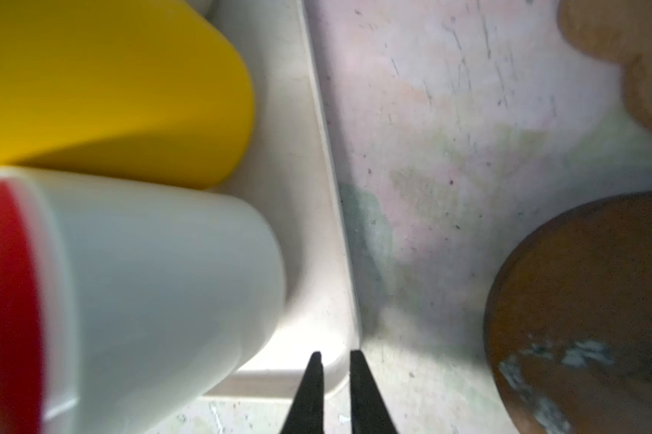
Tell me: does a rightward step of the gripper take it toward the cream rectangular tray at pixel <283, 177>? Answer in JSON. -> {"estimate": false}
The brown disc at pixel <585, 316> won't move. To reach it, does the cream rectangular tray at pixel <283, 177> go up or down in the image? Answer in JSON. -> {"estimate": "down"}
Are the jaws located left of the brown disc at pixel <585, 316> in this frame? Answer in JSON. -> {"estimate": true}
Benchmarked against the cream rectangular tray at pixel <283, 177>, is the brown disc at pixel <585, 316> farther or closer from the viewer's standpoint? Answer in JSON. -> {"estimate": "closer"}
